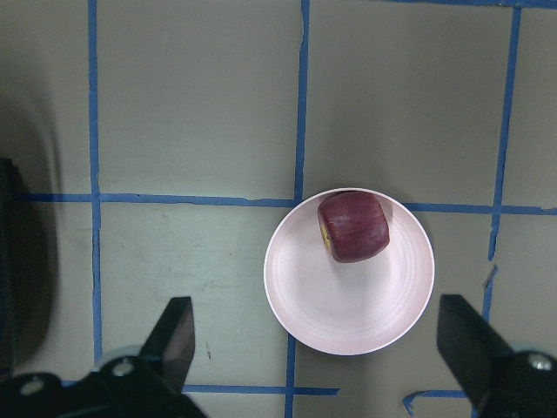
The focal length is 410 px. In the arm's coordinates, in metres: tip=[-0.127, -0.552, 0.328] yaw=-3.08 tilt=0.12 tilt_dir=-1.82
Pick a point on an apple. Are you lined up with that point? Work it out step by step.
Apple: pixel (352, 221)
Going straight down, the gripper lands at: (292, 216)
Error right in the picture ~ 0.060 m
Error up in the picture ~ -0.001 m
Picture right, in the arm's axes = (cos(yaw), sin(yaw)) = (cos(-3.08), sin(-3.08)) = (-0.998, -0.062)
Picture up, in the arm's axes = (-sin(yaw), cos(yaw)) = (0.062, -0.998)
Move = error right * picture right + error up * picture up = 0.060 * (-0.998, -0.062) + (-0.001) * (0.062, -0.998) = (-0.060, -0.003) m
Target = tip + move = (-0.127, -0.552) + (-0.060, -0.003) = (-0.187, -0.555) m
Length of the move = sqrt((-0.060)**2 + (-0.003)**2) = 0.060 m
Lined up (within 0.02 m)? 0.060 >= 0.02, so no
